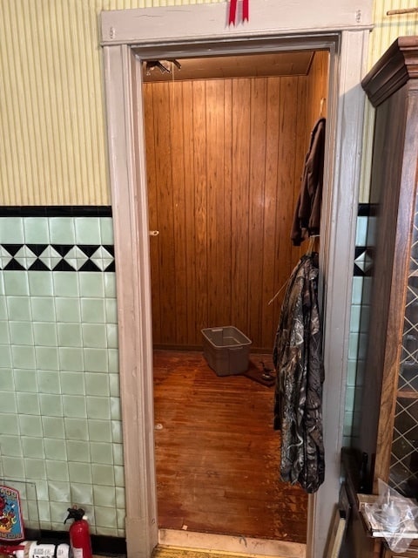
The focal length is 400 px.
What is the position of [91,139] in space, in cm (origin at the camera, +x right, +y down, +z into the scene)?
(-44, -53, 151)

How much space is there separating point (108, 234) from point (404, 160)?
105cm

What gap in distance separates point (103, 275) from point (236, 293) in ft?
8.21

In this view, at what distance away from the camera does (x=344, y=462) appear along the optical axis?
152cm

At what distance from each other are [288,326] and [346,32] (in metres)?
1.04

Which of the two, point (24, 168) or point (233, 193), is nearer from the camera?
point (24, 168)

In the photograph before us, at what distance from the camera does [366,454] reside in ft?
4.37

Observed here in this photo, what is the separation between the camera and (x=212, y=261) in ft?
13.0

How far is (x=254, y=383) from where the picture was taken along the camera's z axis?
3445mm

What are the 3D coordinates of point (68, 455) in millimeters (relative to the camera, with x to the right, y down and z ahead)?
(-628, 788, 1788)

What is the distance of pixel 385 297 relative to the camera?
118 cm

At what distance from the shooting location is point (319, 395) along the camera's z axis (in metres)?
1.46

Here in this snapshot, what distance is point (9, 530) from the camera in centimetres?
184

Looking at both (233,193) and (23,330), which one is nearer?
(23,330)

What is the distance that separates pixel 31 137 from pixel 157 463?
196 centimetres

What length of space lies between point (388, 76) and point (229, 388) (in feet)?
8.92

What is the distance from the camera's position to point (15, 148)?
61.2 inches

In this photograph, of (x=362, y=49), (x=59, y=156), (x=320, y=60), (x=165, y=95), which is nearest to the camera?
(x=362, y=49)

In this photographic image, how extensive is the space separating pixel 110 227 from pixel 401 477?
132cm

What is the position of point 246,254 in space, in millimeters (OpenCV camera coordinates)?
(360, -242, 3896)

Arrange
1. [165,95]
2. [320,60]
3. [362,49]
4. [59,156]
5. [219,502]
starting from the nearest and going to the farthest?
[362,49] < [59,156] < [219,502] < [320,60] < [165,95]

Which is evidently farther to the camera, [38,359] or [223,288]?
[223,288]

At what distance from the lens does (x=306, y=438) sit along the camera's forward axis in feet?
4.87
